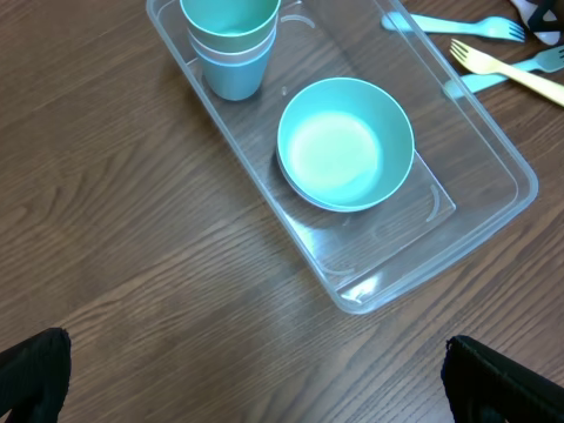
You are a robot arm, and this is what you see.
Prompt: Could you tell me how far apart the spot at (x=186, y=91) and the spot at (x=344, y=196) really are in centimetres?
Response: 20.3 centimetres

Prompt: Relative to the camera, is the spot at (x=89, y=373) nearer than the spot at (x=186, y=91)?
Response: yep

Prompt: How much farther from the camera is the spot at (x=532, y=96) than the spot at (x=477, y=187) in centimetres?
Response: 7.2 centimetres

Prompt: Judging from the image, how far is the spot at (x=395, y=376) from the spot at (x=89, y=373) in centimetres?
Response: 28.7 centimetres

